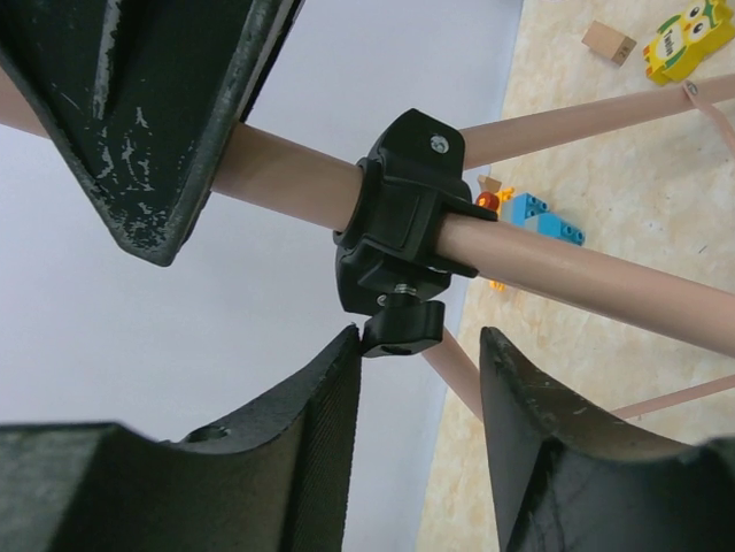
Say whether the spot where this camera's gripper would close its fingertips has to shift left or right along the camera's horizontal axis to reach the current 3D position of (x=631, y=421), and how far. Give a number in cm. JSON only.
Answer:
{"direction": "right", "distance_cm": 17.8}

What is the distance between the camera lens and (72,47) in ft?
0.320

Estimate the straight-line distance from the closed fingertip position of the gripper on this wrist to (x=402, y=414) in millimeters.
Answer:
524

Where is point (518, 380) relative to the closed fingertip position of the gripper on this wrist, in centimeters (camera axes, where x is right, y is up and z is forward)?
(1.4, -0.2, -5.0)

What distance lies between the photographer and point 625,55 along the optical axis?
46.1 cm

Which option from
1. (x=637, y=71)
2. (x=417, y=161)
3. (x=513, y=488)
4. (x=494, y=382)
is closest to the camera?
(x=513, y=488)

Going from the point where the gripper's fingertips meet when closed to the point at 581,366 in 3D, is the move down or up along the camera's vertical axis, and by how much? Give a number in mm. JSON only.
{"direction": "down", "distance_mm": 59}

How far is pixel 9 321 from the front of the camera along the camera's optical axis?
1.739 ft

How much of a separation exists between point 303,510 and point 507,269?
64 millimetres

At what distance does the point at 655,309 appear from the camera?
0.316ft

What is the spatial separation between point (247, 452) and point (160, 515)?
0.051 ft

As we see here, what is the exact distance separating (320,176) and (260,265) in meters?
0.499

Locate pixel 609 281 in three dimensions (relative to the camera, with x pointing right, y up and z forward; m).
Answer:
(0.051, -0.001, 0.099)

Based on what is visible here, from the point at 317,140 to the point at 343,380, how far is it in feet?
1.893

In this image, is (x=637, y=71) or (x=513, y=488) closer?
(x=513, y=488)

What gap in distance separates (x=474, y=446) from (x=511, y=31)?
62.7cm

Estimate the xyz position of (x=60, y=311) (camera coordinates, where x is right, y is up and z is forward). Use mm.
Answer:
(-313, -36, 544)

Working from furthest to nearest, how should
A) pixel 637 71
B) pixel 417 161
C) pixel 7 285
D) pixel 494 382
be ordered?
pixel 7 285
pixel 637 71
pixel 417 161
pixel 494 382

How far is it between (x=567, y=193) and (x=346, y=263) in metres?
0.427

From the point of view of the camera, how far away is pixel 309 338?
62.2 centimetres

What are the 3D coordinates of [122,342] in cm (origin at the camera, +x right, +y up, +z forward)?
(-26.0, -7.1, 56.0)

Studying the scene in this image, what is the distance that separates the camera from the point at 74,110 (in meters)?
0.105

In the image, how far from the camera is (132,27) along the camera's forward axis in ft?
0.308

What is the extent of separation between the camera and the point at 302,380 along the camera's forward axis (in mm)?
104

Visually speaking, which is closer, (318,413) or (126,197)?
(318,413)

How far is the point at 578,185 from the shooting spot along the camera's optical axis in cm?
48.2

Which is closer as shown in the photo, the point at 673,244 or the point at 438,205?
the point at 438,205
